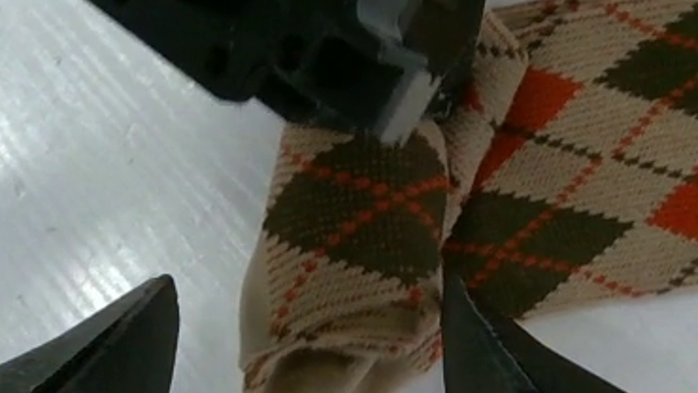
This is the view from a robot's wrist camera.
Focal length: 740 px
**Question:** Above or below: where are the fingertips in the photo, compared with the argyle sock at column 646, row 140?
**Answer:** below

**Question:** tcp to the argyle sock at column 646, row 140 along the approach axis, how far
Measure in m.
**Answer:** 0.05 m

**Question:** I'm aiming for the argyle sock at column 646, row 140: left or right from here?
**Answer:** right

